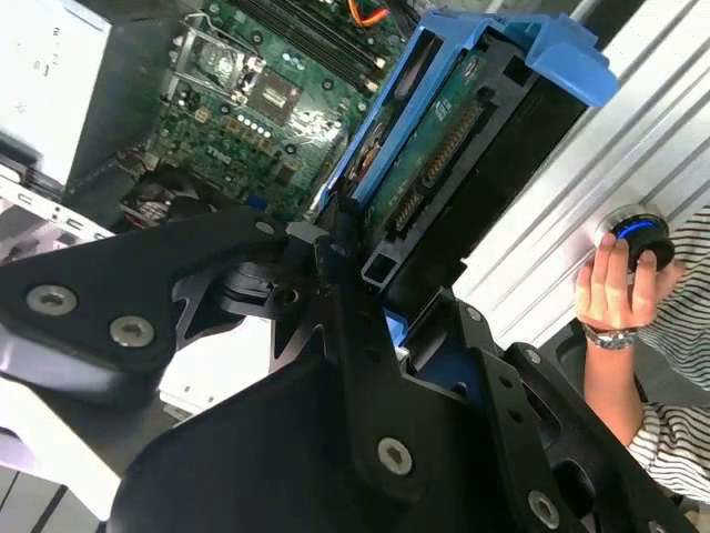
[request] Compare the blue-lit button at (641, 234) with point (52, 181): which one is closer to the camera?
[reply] point (52, 181)
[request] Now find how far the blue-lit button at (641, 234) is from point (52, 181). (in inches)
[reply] 21.6
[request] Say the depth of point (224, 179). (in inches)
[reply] 18.7
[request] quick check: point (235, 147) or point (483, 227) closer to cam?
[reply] point (483, 227)
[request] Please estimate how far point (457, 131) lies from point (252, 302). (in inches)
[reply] 2.7
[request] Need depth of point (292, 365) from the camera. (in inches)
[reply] 3.2
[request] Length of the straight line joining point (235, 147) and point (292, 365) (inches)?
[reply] 16.3
